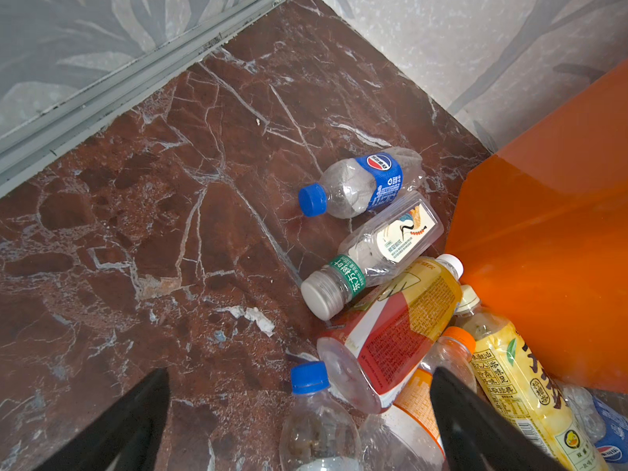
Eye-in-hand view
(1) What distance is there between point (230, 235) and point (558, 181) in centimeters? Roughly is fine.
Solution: Looks like 33 cm.
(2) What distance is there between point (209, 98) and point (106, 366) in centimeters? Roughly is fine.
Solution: Looks like 27 cm.
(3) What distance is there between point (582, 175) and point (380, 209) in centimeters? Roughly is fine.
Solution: Looks like 18 cm.
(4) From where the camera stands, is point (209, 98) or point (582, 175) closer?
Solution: Pretty sure it's point (582, 175).
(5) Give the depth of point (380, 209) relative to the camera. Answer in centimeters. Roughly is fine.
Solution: Estimated at 34 cm.
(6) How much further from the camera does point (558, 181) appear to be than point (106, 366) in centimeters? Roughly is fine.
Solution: by 9 cm
